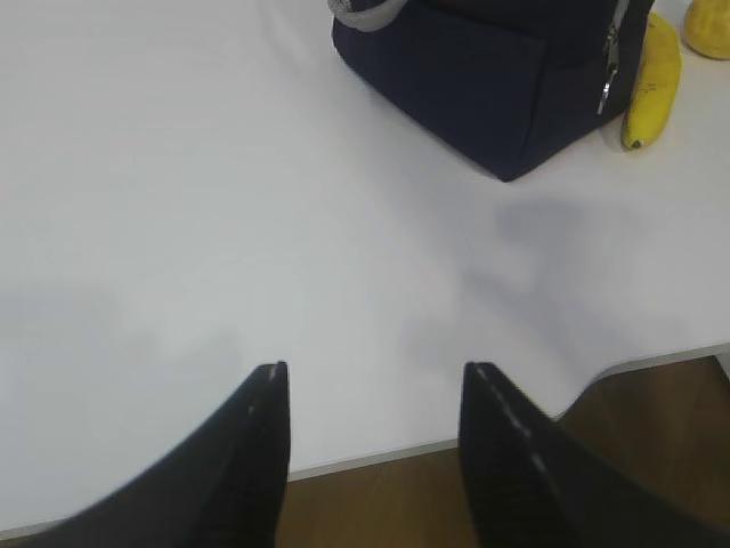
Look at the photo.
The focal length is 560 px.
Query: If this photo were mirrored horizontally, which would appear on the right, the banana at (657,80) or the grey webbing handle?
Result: The grey webbing handle.
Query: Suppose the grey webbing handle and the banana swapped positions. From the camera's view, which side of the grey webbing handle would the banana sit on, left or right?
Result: Left.
